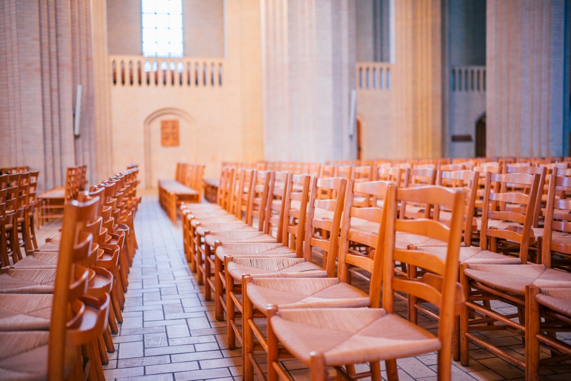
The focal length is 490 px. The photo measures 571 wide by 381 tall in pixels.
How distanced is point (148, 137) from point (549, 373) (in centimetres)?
1689

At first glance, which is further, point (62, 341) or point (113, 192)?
point (113, 192)

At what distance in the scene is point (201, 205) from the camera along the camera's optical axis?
6.20 metres

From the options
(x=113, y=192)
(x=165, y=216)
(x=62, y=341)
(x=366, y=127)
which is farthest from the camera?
(x=366, y=127)

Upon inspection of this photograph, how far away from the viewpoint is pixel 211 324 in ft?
11.0

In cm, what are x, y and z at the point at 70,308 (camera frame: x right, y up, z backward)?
(-75, -41, -169)

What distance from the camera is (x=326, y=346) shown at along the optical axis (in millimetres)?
1592

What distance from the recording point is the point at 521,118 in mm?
13758

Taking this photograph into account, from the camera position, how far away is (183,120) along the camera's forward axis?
18125 mm

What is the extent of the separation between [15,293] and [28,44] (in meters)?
8.92

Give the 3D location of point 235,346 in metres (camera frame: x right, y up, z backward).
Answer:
(-0.30, -0.94, -2.95)

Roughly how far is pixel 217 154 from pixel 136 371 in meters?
16.0

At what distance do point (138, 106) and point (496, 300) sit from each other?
51.6 ft

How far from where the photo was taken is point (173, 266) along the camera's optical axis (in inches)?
205

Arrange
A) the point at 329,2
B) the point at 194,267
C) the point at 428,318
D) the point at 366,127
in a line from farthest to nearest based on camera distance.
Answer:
the point at 366,127
the point at 329,2
the point at 194,267
the point at 428,318

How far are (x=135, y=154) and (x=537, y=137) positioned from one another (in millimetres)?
13052

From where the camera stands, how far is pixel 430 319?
130 inches

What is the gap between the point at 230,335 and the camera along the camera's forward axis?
9.53 ft

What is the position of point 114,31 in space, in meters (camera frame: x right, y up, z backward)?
(-6.82, 6.35, -19.41)

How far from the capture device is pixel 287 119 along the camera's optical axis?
1355 cm

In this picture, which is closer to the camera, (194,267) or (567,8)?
(194,267)

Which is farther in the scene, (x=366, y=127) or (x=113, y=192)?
(x=366, y=127)

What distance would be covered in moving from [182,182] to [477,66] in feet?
44.4
